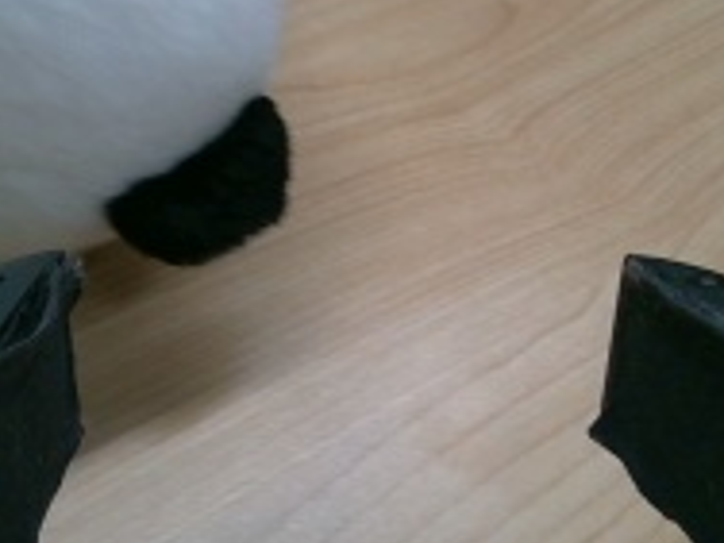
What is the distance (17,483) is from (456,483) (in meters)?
0.103

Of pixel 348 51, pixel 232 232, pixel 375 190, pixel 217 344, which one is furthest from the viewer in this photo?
pixel 348 51

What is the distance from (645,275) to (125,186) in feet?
0.257

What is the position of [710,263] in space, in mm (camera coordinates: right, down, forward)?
(84, -2, 217)

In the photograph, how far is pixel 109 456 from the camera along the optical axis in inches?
5.94

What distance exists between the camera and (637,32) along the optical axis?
27.9 cm

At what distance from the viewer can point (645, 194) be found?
0.751 ft

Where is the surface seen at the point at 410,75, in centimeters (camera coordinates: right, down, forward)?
(1.3, -5.5, 24.2)

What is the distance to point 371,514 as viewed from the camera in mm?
155

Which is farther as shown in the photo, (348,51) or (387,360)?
(348,51)

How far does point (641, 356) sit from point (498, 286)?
0.102m

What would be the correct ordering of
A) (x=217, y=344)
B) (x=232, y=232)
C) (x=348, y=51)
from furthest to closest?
(x=348, y=51), (x=217, y=344), (x=232, y=232)

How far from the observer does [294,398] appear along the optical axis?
16.7cm

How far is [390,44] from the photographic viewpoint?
25.1 cm

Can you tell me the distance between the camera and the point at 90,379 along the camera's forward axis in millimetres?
160

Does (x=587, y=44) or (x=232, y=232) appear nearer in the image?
(x=232, y=232)

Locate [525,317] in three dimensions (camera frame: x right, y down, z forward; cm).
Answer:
(3.6, 1.1, 19.4)

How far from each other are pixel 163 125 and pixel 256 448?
2.61 inches

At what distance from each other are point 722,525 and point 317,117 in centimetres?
16.2

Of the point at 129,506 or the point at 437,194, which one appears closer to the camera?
the point at 129,506

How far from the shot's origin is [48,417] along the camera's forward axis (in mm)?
83

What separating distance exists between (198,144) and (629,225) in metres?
0.127

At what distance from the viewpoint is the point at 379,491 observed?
0.520 feet
